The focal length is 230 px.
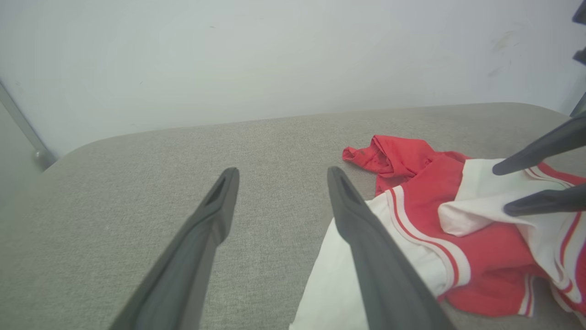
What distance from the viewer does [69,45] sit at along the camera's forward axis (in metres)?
0.489

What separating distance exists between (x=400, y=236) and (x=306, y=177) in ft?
0.417

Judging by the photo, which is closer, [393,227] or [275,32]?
[393,227]

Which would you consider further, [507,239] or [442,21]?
[442,21]

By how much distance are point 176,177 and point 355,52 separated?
0.539 metres

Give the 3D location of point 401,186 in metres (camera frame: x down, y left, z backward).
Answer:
(0.029, -0.113, -0.228)

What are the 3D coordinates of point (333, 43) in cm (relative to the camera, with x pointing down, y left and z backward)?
(-29.7, -10.9, -57.5)

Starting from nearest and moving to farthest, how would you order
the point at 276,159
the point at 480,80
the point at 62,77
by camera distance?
the point at 276,159
the point at 62,77
the point at 480,80

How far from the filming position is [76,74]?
52.4 centimetres

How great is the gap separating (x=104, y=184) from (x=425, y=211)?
39.1 cm

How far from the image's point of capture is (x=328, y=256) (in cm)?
20.4

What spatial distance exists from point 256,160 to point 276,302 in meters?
0.188

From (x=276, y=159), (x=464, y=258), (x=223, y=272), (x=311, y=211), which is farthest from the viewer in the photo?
(x=276, y=159)

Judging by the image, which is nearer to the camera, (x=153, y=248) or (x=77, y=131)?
(x=153, y=248)

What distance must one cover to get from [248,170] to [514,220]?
0.873ft

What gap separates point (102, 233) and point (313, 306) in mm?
226

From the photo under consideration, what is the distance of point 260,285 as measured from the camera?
186 mm

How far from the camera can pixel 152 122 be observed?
61.8 cm

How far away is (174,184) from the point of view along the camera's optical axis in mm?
287

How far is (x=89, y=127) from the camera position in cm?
60.1

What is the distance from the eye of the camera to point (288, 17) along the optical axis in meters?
0.528

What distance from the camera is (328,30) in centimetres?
55.7

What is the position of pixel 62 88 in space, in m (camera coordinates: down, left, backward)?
(-0.176, 0.580, -0.537)
